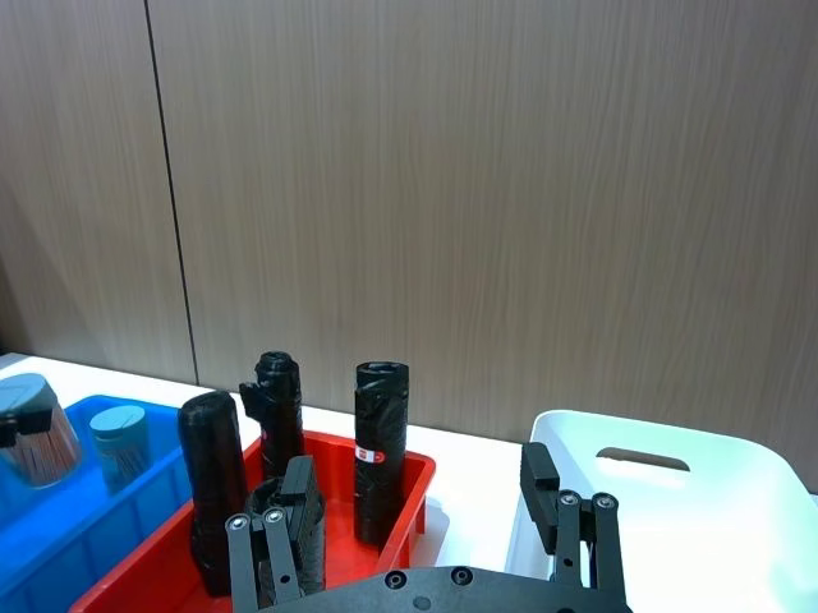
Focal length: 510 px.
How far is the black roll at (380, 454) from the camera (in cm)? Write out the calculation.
Real size ≈ 16.2 cm
Edges: (380, 545), (382, 363)
Apparent size = √((382 − 380)² + (545 − 363)²) = 182 px
Depth = focal length × real size ÷ apparent size = 510 × 16.2 ÷ 182 = 45.4 cm
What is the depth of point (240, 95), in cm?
58.7
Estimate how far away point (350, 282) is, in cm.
61.8
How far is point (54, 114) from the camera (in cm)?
66.6
